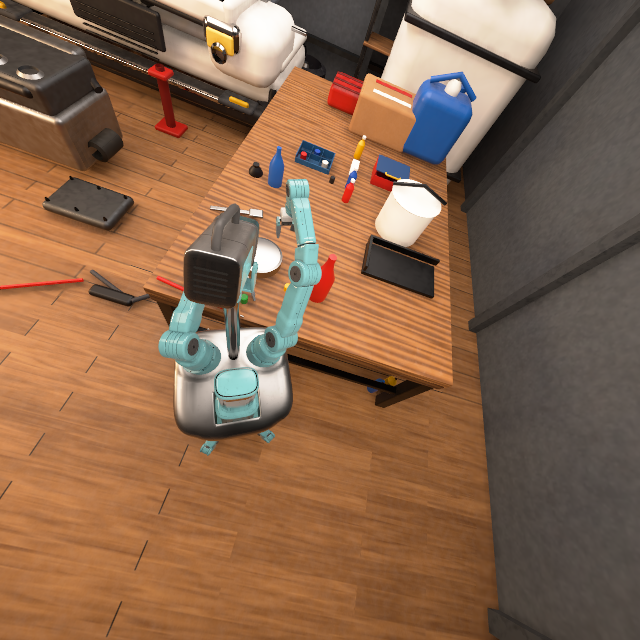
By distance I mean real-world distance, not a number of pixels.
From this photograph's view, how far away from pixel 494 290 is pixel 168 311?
302.1 centimetres

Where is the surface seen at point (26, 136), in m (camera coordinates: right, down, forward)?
(-2.447, -1.530, 2.308)

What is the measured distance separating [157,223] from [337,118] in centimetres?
195.5

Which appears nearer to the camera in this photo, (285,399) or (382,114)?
(285,399)

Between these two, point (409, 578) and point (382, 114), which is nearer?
point (409, 578)

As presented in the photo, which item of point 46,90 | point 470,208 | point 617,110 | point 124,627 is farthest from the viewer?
point 470,208

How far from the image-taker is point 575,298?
6.718 ft

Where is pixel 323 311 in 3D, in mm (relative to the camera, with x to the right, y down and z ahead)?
(20, -49, 1593)

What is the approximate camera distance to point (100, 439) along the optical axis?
1.749 metres

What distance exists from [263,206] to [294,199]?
1.024 m

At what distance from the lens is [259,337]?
121.0 centimetres

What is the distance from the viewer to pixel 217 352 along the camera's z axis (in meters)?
1.207

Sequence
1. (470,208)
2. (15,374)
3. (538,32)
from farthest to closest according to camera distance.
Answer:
(470,208) > (538,32) > (15,374)

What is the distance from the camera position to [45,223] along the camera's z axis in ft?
7.556

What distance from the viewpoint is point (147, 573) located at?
5.032 feet

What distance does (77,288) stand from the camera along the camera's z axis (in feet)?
6.993

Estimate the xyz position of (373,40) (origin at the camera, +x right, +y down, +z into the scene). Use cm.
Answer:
(66.1, -345.5, 342.2)

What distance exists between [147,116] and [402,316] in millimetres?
3734

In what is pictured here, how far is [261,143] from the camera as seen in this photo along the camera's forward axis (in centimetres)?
214.8

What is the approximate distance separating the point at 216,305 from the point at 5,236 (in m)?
2.845

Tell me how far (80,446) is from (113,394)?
0.332 meters

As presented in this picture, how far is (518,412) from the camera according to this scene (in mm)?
2200
